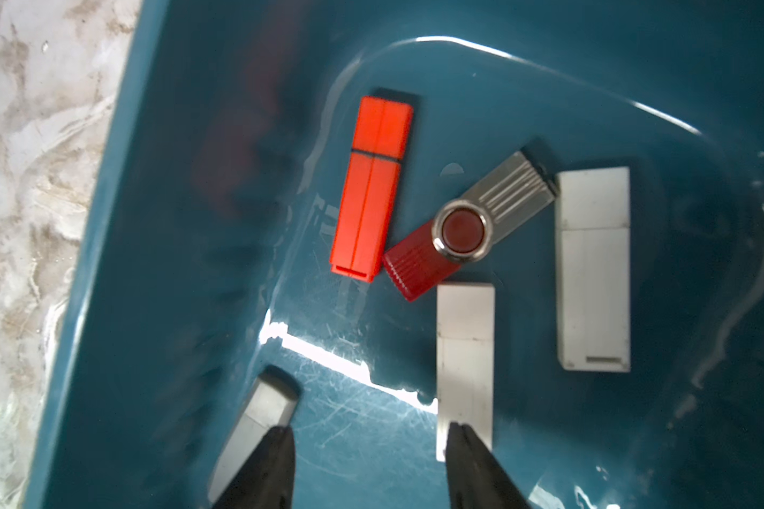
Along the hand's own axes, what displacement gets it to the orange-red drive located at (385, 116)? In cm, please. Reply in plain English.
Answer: Roughly 0.3 centimetres right, 6.9 centimetres up and 5.5 centimetres forward.
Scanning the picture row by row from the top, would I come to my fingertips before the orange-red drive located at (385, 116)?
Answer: No.
